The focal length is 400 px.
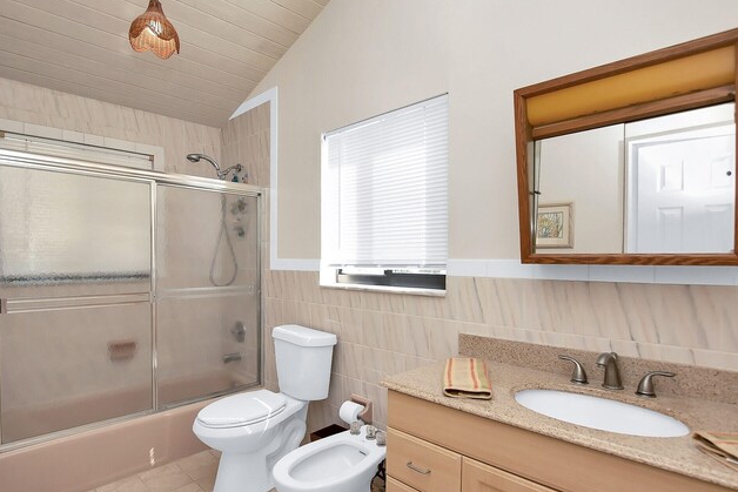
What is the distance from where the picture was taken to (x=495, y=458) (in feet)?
3.69

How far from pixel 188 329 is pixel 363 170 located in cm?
154

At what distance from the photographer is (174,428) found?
2461 millimetres

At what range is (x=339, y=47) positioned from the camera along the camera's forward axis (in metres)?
2.37

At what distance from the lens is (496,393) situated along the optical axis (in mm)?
1269

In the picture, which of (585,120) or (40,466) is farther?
(40,466)

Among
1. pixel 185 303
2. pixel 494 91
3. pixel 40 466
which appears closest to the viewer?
pixel 494 91

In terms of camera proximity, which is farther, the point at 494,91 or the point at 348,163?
the point at 348,163

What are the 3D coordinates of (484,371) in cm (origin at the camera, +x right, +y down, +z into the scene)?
(41, 44, 141)

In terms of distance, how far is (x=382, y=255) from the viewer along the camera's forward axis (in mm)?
2229

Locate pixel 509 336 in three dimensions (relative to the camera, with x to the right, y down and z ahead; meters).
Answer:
(0.57, 0.36, 1.62)

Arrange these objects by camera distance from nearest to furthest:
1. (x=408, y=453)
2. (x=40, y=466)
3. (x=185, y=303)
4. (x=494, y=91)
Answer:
(x=408, y=453), (x=494, y=91), (x=40, y=466), (x=185, y=303)

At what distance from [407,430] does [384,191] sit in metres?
1.26

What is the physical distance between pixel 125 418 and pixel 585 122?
8.99 ft

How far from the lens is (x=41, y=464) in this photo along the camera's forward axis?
6.54ft

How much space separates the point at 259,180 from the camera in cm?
302

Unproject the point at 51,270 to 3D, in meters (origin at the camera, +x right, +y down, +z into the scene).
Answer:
(-1.64, 0.13, 2.07)

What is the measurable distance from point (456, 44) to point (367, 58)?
59 cm

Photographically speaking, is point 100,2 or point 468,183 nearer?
point 468,183

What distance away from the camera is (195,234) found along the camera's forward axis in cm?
265

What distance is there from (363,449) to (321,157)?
163 centimetres

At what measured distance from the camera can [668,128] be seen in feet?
4.04

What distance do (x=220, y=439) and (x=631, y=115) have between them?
2129 mm
